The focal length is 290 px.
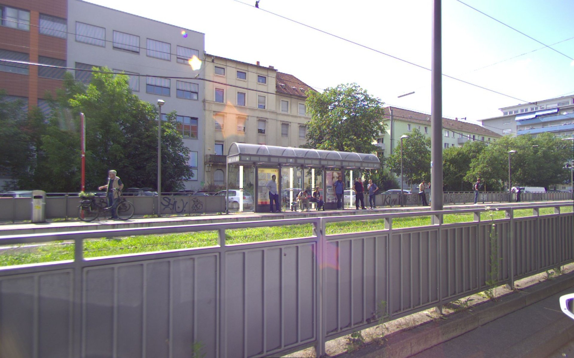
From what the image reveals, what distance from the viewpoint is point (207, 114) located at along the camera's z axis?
38.3 meters

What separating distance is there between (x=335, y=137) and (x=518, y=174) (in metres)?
45.9

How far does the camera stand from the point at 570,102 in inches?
3001

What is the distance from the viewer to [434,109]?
10.1 ft

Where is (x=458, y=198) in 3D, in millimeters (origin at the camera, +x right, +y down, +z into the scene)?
(13384, 1303, 23299)

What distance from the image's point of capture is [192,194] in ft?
41.9

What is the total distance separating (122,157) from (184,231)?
14782 millimetres

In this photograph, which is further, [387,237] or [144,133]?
[144,133]

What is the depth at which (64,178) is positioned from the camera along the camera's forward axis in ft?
68.4

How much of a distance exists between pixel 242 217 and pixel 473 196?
1868 cm

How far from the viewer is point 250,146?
4138 centimetres

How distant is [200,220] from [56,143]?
52.6 ft

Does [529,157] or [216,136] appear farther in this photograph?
[529,157]

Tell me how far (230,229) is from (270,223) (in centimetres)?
257

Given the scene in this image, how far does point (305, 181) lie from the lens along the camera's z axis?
31264 millimetres

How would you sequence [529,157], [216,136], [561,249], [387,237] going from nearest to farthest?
[561,249] → [387,237] → [216,136] → [529,157]

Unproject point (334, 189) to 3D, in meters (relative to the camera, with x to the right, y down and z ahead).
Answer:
(2.52, 0.46, 16.24)

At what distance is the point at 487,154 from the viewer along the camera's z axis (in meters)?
41.7

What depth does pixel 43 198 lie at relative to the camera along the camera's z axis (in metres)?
10.1

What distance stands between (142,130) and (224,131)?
17.5 meters

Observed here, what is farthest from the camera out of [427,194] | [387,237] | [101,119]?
[101,119]

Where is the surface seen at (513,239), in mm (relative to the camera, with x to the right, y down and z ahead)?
(2807, 697, 3682)

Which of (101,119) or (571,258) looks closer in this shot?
(571,258)
